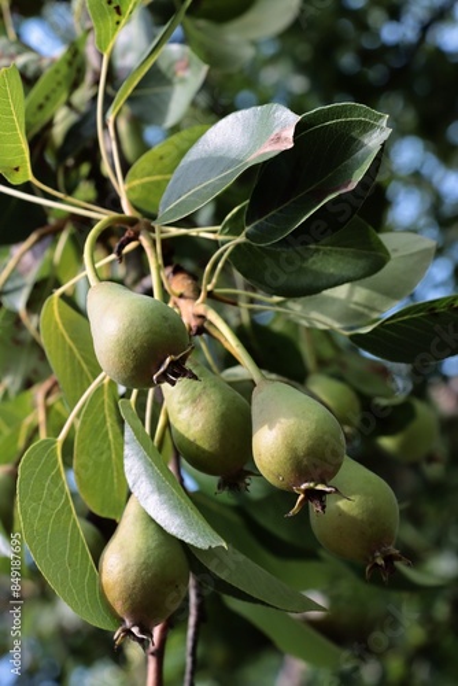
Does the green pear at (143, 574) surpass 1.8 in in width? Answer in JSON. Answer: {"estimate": false}
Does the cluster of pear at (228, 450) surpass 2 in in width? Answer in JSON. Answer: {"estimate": true}
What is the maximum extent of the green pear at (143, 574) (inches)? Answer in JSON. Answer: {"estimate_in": 1.9}
